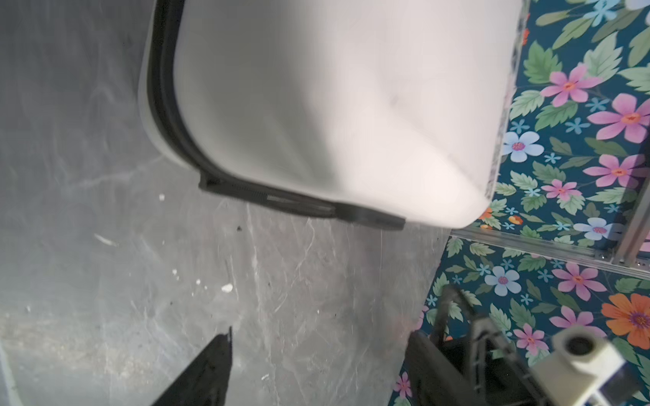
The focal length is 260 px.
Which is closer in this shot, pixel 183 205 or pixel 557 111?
pixel 183 205

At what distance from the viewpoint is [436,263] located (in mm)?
770

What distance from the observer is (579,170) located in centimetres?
56.6

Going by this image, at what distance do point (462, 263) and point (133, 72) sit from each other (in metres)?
0.947

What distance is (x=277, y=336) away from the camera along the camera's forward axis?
35.2 cm

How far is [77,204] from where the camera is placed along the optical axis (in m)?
0.192

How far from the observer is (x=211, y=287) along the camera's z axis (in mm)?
276

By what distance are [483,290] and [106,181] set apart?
0.928 metres

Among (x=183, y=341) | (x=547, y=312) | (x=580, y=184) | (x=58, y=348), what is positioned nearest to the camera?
(x=58, y=348)

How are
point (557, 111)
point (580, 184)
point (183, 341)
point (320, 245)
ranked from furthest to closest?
point (580, 184), point (557, 111), point (320, 245), point (183, 341)

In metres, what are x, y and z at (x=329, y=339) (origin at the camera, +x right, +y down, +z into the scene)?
(0.007, 0.218, 0.438)

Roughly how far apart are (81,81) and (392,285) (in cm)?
57.7

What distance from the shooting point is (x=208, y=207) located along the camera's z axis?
26.2cm

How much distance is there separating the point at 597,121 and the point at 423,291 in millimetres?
506

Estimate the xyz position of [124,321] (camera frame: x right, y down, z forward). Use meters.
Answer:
(-0.176, 0.097, 0.223)

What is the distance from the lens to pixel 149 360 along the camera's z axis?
0.792 feet

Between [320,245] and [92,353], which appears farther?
[320,245]

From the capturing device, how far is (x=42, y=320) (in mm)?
186

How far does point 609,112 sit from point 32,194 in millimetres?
778

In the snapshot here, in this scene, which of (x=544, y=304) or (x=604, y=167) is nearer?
(x=604, y=167)

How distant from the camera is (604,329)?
63.4cm

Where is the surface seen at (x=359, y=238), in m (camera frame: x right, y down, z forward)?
(0.061, 0.060, 0.461)

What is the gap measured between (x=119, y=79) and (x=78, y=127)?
0.046 metres
